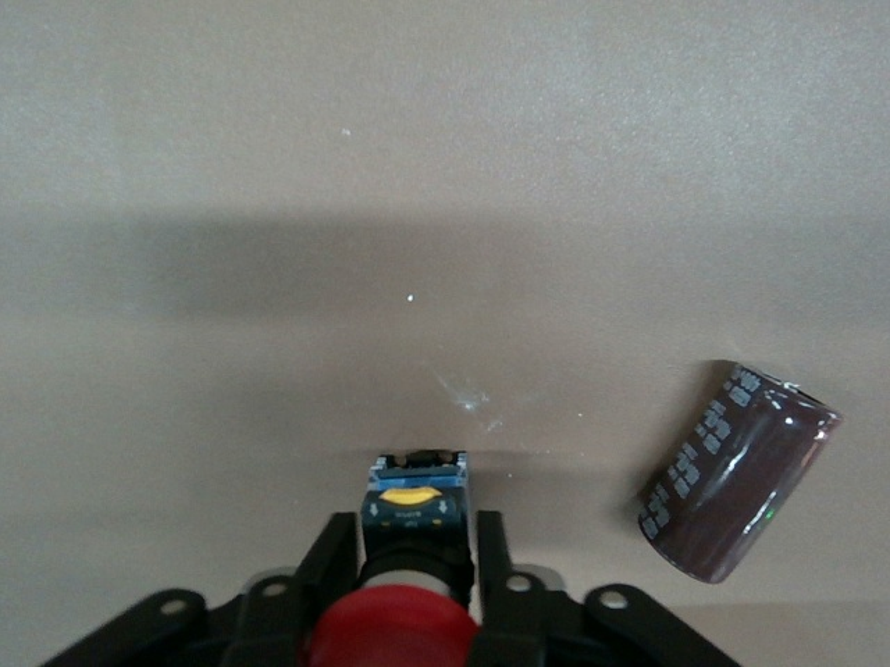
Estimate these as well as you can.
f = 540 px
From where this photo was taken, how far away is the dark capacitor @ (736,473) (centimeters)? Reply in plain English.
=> The camera is separated from the dark capacitor @ (736,473) by 15.4 cm.
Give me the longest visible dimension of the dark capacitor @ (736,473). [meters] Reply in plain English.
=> The maximum extent of the dark capacitor @ (736,473) is roughly 0.063 m.
